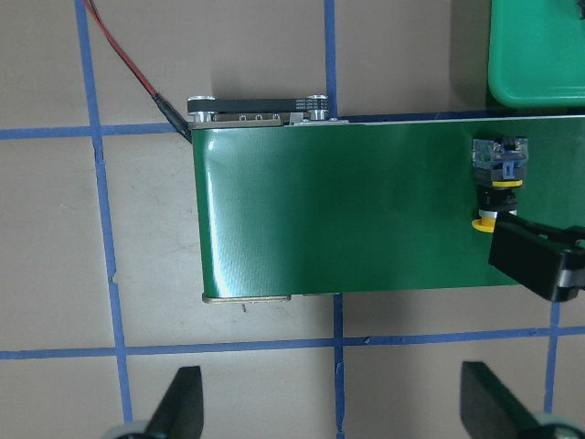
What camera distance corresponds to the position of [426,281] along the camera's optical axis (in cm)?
37.9

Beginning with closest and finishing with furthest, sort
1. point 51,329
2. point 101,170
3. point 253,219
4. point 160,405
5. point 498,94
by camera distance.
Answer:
point 160,405
point 253,219
point 498,94
point 101,170
point 51,329

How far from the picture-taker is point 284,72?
417 mm

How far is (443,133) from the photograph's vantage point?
0.359 metres

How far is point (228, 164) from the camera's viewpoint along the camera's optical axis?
360 millimetres

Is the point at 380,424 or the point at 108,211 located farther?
the point at 380,424

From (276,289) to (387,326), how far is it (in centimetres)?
15.6

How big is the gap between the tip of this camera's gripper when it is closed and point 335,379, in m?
0.338

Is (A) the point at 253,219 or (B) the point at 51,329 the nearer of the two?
(A) the point at 253,219

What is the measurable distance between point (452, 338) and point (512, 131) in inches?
9.17

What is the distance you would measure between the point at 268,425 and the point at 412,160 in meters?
0.336

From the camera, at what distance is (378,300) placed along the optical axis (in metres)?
0.459

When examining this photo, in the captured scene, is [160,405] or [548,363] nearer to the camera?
[160,405]

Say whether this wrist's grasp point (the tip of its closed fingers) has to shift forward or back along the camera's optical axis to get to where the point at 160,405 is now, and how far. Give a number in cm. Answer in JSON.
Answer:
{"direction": "back", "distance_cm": 4.0}

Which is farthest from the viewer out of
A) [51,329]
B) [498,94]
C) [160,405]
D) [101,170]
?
[51,329]

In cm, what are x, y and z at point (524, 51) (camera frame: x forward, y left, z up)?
(41.3, -22.4, 16.6)

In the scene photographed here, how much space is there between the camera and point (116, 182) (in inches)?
17.05

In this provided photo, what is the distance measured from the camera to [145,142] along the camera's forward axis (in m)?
0.426

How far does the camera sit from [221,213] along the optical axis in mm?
366

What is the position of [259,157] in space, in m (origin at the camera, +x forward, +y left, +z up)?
(0.359, 0.030, 0.054)

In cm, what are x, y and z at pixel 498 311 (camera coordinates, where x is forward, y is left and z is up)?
(46.3, -22.3, -9.9)

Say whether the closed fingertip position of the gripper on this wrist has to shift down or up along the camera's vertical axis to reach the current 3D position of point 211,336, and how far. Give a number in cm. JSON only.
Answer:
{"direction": "down", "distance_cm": 6.8}

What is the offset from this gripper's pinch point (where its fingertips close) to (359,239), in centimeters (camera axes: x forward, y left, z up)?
(21.2, -4.4, 4.2)

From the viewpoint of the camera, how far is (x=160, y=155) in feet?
1.407

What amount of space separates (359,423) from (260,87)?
1.265ft

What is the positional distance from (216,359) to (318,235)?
0.202m

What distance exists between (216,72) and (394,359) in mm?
358
